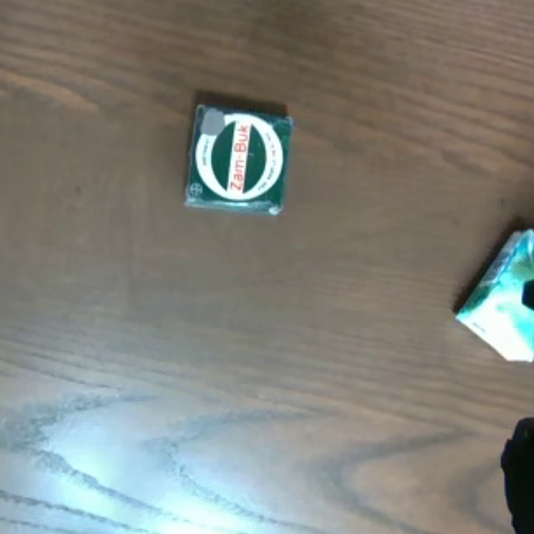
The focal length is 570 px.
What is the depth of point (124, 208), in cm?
37.7
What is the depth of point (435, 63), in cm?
40.5
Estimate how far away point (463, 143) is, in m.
0.403
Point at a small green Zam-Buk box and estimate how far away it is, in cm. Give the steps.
Position in the image: (243, 138)
Endpoints: (233, 209), (244, 112)
Apparent size = √((244 − 233)² + (209 − 112)²) = 98 px
Actual size ≈ 6.3 cm
Depth = focal length × actual size / apparent size = 570 × 6.3 / 98 = 36.6 cm
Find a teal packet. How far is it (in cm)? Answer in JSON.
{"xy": [510, 327], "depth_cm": 36.8}
